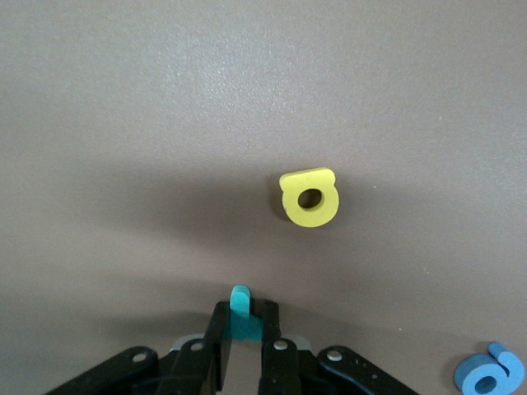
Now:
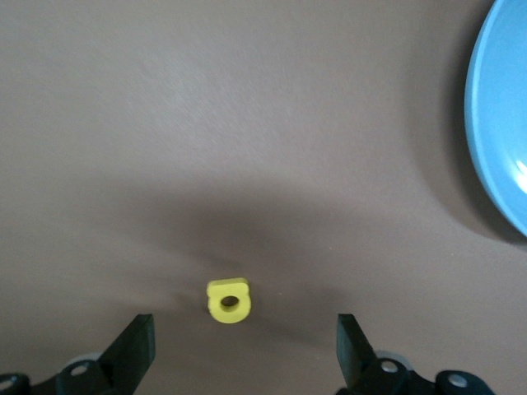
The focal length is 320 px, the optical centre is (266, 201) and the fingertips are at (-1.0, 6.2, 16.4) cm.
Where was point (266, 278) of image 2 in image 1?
[355, 167]
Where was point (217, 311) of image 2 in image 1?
[296, 211]
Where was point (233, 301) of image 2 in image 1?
[315, 198]
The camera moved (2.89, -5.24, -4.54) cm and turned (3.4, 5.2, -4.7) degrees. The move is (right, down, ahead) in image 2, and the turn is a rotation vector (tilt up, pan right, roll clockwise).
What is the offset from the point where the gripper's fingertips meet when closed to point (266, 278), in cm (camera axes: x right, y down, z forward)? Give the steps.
In image 1: (355, 167)
Lens distortion: small
With the camera's turn undone = (355, 167) rotated by (-3.4, -5.2, 4.7) degrees = (326, 193)
Shift in y = 193 - 278 = -85 px
Pixels from centre = 193 - 201 = -8 px
Depth = (focal length × move down - pixels from centre × move ahead) / shift = (320 × (-5.24) - (-8) × (-4.54)) / (-85) = (-1676.8 - 36.32) / (-85) = -1713.12 / (-85) = 20.2 cm
Right of the camera = (x - centre x) × depth / focal length = (266 - 266) × 20.2 / 320 = 0.0 cm
Down from the camera = (y - centre y) × depth / focal length = (278 - 201) × 20.2 / 320 = 4.9 cm
Offset = (right, down, depth) - fingertips = (0.0, 4.9, 20.2) - (-1.0, 6.2, 16.4) = (1.0, -1.3, 3.8) cm
Would the fingertips close on that exact spot? no
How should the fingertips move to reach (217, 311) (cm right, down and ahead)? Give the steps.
In image 1: (296, 211)
Lens distortion: small
With the camera's turn undone = (296, 211) rotated by (-3.4, -5.2, 4.7) degrees = (265, 231)
Shift in y = 231 - 311 = -80 px
Pixels from centre = 231 - 201 = 30 px
Depth = (focal length × move down - pixels from centre × move ahead) / shift = (320 × (-5.24) - 30 × (-4.54)) / (-80) = (-1676.8 - (-136.2)) / (-80) = -1540.6 / (-80) = 19.3 cm
Right of the camera = (x - centre x) × depth / focal length = (217 - 266) × 19.3 / 320 = -3.0 cm
Down from the camera = (y - centre y) × depth / focal length = (311 - 201) × 19.3 / 320 = 6.6 cm
Offset = (right, down, depth) - fingertips = (-3.0, 6.6, 19.3) - (-1.0, 6.2, 16.4) = (-2.0, 0.4, 2.9) cm
Would the fingertips close on that exact spot? no
